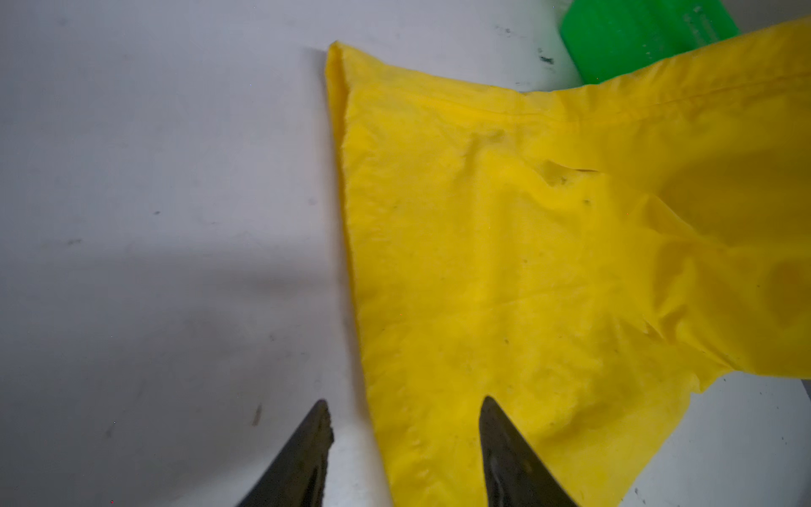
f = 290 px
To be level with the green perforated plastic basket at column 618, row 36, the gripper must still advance 31.6 cm.
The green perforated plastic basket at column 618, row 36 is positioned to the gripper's right.
